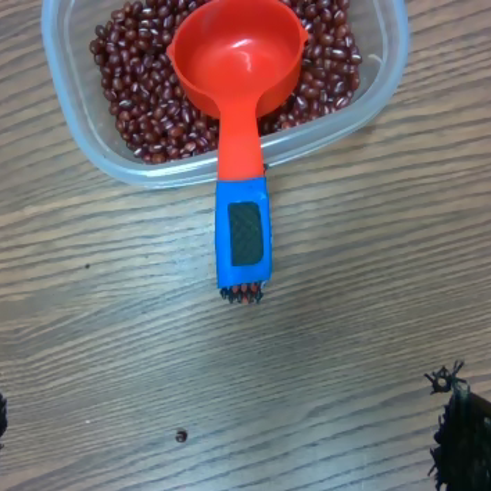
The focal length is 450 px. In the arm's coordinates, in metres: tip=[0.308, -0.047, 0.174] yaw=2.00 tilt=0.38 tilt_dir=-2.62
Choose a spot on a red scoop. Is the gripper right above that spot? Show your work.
Red scoop: at (233, 63)
Going straight down, the gripper lands at: (239, 290)
Offset right in the picture ≈ -0.004 m
Offset up in the picture ≈ 0.127 m
Picture right, in the arm's axes = (cos(yaw), sin(yaw)) = (cos(2.00), sin(2.00)) = (-0.416, 0.909)
Picture up, in the arm's axes = (-sin(yaw), cos(yaw)) = (-0.909, -0.416)
Move = offset right × picture right + offset up × picture up = -0.004 × (-0.416, 0.909) + 0.127 × (-0.909, -0.416) = (-0.114, -0.056) m
Goal = tip + move = (0.308, -0.047) + (-0.114, -0.056) = (0.194, -0.103) m
Distance to move = √((-0.114)² + (-0.056)²) = 0.127 m
Lined up (within 0.02 m)? 0.127 ≥ 0.02, so no
